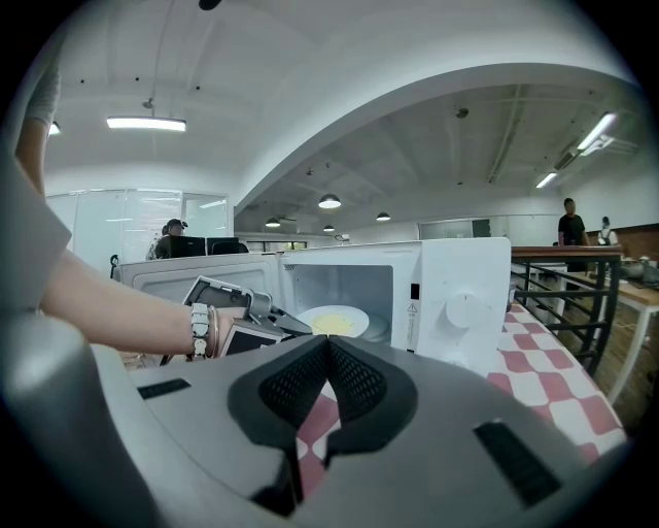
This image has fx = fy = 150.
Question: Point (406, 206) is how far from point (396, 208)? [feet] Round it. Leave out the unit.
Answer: 1

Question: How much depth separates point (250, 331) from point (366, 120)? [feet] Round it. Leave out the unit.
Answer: 3

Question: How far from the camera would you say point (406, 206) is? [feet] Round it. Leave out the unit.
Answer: 16

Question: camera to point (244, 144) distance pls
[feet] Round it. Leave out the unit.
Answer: 8

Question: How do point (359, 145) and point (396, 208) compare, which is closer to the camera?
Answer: point (359, 145)

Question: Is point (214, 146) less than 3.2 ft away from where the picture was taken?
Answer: Nope.

